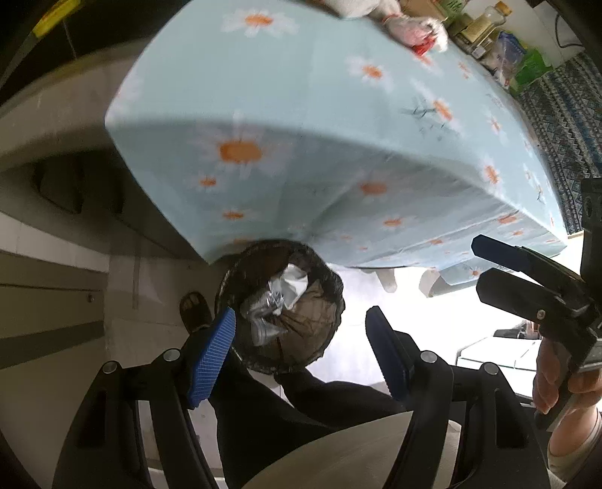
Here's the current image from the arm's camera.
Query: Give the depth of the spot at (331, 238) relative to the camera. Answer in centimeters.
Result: Approximately 36.1 centimeters.
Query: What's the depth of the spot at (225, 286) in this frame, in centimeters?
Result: Approximately 39.6 centimeters.
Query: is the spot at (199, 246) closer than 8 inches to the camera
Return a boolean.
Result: False
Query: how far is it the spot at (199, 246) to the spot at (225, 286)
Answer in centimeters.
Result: Approximately 8.5 centimeters.
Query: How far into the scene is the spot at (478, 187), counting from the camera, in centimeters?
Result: Approximately 14.6 centimeters.
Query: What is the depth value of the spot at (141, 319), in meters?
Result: Approximately 0.760 meters.
